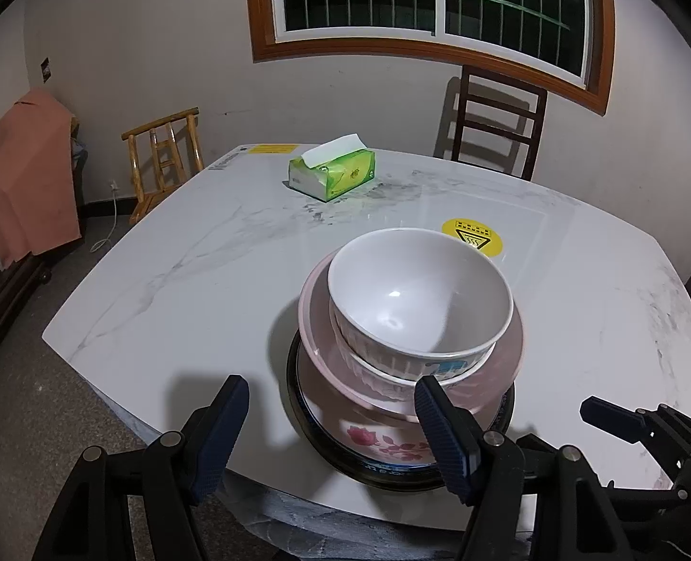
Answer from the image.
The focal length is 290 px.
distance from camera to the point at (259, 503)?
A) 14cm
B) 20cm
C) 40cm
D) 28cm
B
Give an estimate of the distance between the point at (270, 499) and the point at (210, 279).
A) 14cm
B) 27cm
B
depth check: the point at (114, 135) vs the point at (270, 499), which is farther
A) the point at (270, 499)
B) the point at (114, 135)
B
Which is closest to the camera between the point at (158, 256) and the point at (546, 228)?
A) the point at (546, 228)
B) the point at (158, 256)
B
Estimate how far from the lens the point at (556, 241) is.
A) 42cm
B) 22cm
A
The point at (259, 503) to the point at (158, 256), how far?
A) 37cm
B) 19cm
A
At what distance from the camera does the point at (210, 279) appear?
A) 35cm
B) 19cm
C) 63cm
A
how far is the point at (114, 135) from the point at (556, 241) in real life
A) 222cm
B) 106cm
A
